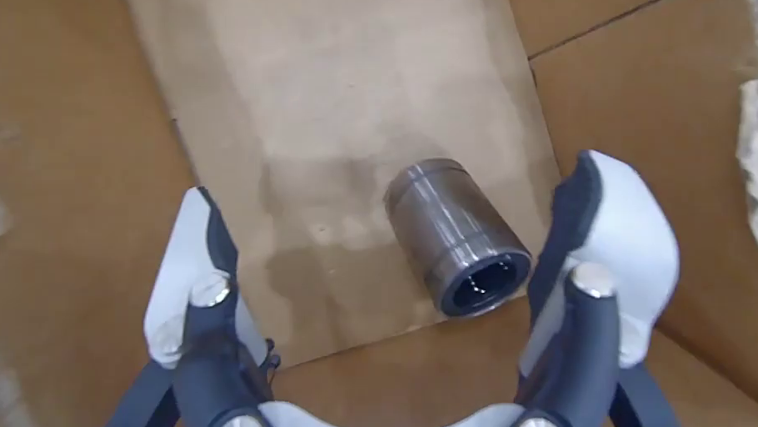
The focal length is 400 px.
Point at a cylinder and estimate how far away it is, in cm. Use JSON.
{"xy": [464, 252], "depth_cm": 18.0}
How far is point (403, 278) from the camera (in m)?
0.257
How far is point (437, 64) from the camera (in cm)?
24.1
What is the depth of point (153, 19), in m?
0.231
